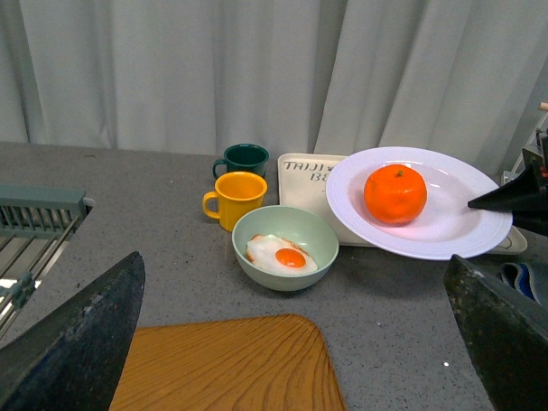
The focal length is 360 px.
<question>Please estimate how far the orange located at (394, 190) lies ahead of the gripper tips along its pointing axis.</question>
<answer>Around 11.5 inches</answer>
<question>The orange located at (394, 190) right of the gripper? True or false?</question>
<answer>True</answer>
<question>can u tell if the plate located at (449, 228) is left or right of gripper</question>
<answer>Right</answer>
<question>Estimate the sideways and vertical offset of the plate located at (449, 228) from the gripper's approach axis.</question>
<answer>8.4 inches to the right, 6.8 inches down</answer>
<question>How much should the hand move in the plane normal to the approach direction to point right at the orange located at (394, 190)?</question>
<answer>5.9 inches to the right, 5.3 inches down</answer>
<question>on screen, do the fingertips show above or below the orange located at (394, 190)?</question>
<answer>Below</answer>
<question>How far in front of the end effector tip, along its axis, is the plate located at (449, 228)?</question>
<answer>Around 10.5 inches</answer>
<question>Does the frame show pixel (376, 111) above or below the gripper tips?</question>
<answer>Above</answer>
